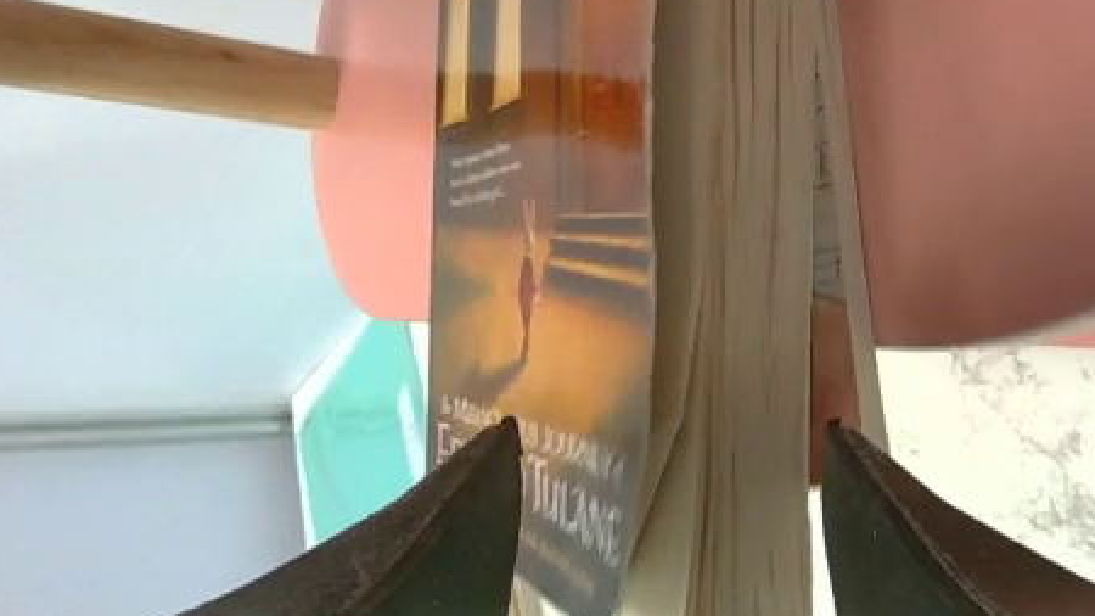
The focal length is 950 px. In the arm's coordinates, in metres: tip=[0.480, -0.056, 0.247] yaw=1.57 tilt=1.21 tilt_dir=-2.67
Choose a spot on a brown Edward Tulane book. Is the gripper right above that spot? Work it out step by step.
Brown Edward Tulane book: at (624, 261)
Spot straight below the gripper: (721, 450)
Offset right in the picture ≈ -0.014 m
Offset up in the picture ≈ 0.033 m
Picture right, in the arm's axes = (cos(yaw), sin(yaw)) = (cos(1.57), sin(1.57)) = (0.001, 1.000)
Picture up, in the arm's axes = (-sin(yaw), cos(yaw)) = (-1.000, 0.001)
Move = offset right * picture right + offset up * picture up = -0.014 * (0.001, 1.000) + 0.033 * (-1.000, 0.001) = (-0.033, -0.014) m
Target = tip + move = (0.480, -0.056) + (-0.033, -0.014) = (0.447, -0.070) m
Length of the move = sqrt((-0.033)^2 + (-0.014)^2) = 0.036 m
Lined up (within 0.02 m)? 0.036 >= 0.02, so no
